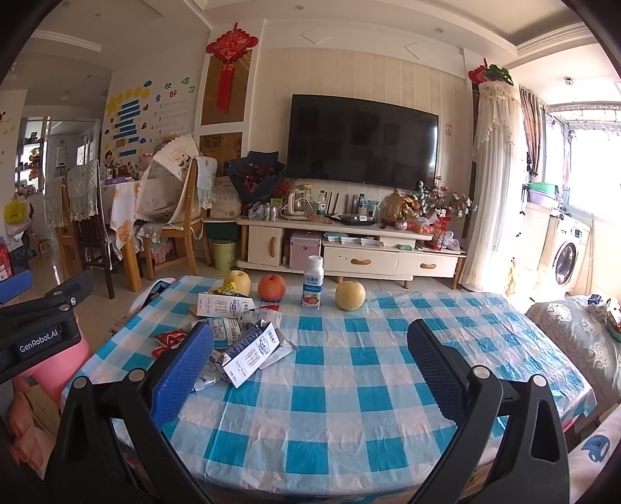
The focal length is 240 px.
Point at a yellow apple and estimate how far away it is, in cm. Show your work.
Pixel: (350, 294)
Edge pixels: (335, 296), (365, 296)
Apparent size = 365 − 335 = 30 px
Actual size ≈ 7.9 cm
Distance from the camera = focal length × actual size / apparent size = 240 × 7.9 / 30 = 63.2 cm
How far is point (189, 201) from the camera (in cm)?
143.5
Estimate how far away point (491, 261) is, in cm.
155.6
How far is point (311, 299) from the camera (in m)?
0.613
